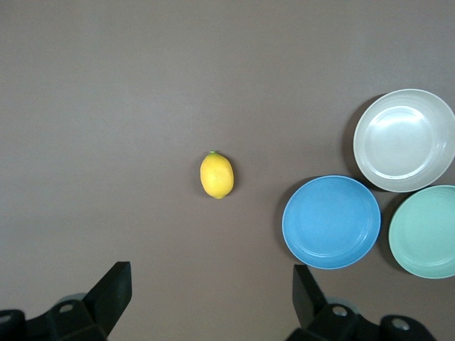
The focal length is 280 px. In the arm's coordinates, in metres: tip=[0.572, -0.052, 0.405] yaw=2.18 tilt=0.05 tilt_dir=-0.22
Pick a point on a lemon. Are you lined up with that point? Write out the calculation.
Lemon: pixel (217, 174)
Going straight down, the gripper lands at: (231, 182)
Offset right in the picture ≈ -0.025 m
Offset up in the picture ≈ 0.019 m
Picture right, in the arm's axes = (cos(yaw), sin(yaw)) = (cos(2.18), sin(2.18)) = (-0.572, 0.820)
Picture up, in the arm's axes = (-sin(yaw), cos(yaw)) = (-0.820, -0.572)
Move = offset right × picture right + offset up × picture up = -0.025 × (-0.572, 0.820) + 0.019 × (-0.820, -0.572) = (-0.001, -0.031) m
New position = tip + move = (0.572, -0.052) + (-0.001, -0.031) = (0.571, -0.083) m
Distance to move = √((-0.001)² + (-0.031)²) = 0.031 m
Lined up (within 0.02 m)? 0.031 ≥ 0.02, so no
